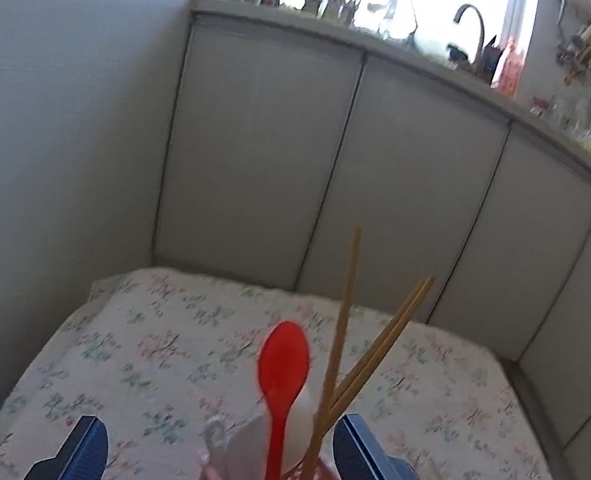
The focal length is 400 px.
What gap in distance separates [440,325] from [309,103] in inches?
28.19

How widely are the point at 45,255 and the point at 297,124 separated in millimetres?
635

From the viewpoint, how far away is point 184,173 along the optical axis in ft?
3.160

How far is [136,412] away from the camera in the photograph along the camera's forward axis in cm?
30.3

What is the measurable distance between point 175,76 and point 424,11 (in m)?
1.065

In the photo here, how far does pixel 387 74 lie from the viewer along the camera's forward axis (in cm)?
86.7

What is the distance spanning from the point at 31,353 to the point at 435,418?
1.826ft

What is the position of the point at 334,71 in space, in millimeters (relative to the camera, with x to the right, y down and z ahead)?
(102, -395, 869)

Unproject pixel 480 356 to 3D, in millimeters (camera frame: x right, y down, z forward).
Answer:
(308, 172, 579)

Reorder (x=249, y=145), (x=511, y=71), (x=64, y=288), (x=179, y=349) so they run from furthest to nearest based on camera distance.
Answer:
(x=511, y=71)
(x=249, y=145)
(x=64, y=288)
(x=179, y=349)

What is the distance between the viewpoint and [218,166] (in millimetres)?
956

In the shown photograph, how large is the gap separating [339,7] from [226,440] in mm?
1527

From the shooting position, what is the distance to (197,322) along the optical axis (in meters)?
0.448

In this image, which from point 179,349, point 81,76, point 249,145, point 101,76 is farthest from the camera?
point 249,145

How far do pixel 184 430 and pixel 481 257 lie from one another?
0.957 meters

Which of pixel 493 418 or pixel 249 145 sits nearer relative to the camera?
pixel 493 418

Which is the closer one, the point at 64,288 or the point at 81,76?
the point at 81,76

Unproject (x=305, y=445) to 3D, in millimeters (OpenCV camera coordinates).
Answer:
(9, 117, 207)

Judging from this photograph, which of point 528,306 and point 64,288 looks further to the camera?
point 528,306

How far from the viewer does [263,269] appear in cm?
105.8

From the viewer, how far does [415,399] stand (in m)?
0.443

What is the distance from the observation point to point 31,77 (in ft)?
1.114

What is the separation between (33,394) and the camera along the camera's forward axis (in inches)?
10.17
